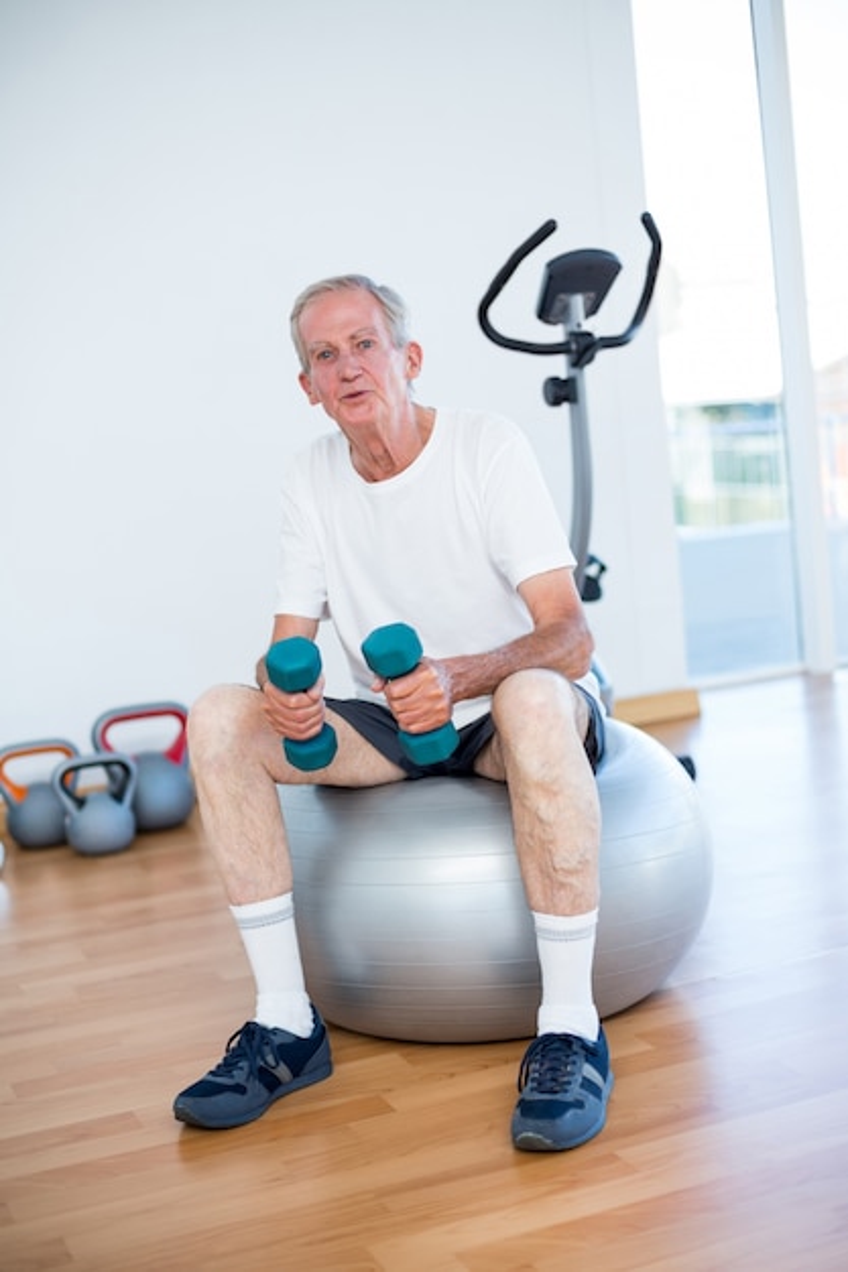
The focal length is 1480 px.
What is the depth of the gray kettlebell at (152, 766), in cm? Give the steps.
Opposite edges: (142, 703), (142, 831)
Actual size ≈ 32.0 cm
Apparent size = 831 - 703 = 128 px
Distance = focal length × actual size / apparent size = 1480 × 32.0 / 128 = 370.0 cm
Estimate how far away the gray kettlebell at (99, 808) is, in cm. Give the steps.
Opposite edges: (93, 753), (93, 856)
Actual size ≈ 24.5 cm
Apparent size = 856 - 753 = 103 px
Distance = focal length × actual size / apparent size = 1480 × 24.5 / 103 = 352.0 cm
